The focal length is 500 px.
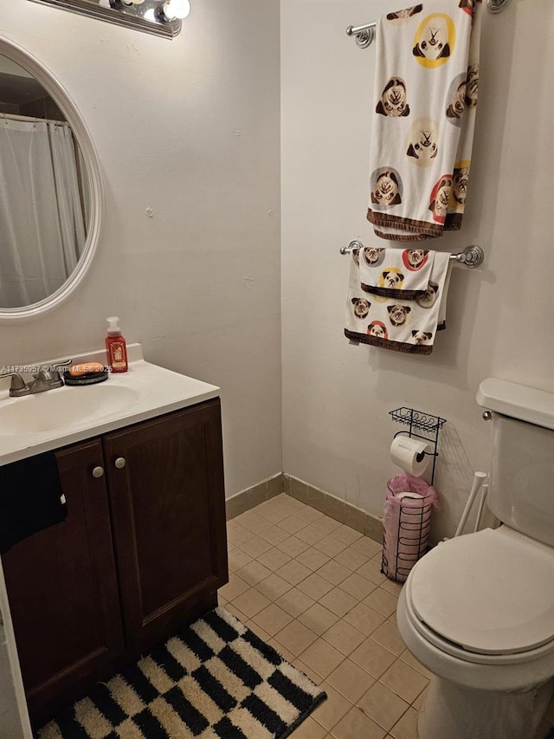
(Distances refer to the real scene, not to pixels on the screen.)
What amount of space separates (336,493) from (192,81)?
1.79 m

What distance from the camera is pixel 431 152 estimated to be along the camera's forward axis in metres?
1.57

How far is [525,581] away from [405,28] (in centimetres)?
165

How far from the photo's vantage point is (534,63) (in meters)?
1.41

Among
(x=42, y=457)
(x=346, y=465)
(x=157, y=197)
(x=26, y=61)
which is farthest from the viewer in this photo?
(x=346, y=465)

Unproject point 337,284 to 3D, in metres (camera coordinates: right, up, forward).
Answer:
(0.25, 0.35, 2.08)

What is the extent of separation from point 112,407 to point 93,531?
1.28 feet

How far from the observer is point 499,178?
1.54m

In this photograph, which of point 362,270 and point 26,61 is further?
point 362,270

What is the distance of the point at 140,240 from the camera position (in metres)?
1.76

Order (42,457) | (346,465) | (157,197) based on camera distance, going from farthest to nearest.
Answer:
(346,465), (157,197), (42,457)

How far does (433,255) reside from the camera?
65.4 inches

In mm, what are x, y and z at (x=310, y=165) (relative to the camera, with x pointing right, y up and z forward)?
(138, 840, 2057)

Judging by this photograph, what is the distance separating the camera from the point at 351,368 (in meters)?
2.12

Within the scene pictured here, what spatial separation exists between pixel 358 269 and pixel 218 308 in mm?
595

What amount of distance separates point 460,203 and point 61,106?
1.25m

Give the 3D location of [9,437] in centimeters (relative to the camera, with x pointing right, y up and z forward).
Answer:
(-65, -16, 121)

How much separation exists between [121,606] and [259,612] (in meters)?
0.55

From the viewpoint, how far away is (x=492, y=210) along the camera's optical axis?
1.57 meters

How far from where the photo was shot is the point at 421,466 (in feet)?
6.02

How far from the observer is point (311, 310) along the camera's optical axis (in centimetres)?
221

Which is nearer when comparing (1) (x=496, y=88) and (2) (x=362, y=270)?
(1) (x=496, y=88)
